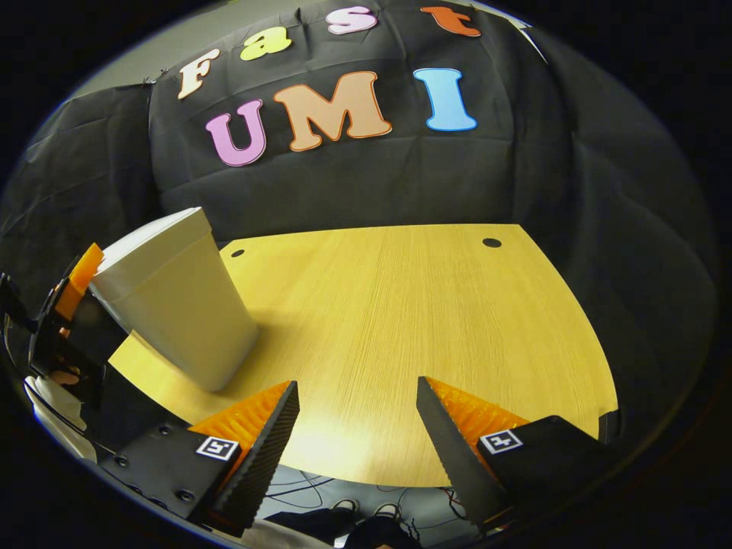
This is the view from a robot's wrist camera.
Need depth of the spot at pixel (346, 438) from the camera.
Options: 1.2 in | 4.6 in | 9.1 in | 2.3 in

9.1 in

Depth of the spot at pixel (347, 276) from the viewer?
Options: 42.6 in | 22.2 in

22.2 in

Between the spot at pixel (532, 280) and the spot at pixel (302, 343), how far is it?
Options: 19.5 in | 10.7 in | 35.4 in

19.5 in

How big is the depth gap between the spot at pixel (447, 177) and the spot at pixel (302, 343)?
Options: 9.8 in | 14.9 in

14.9 in

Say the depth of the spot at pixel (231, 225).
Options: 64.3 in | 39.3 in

39.3 in

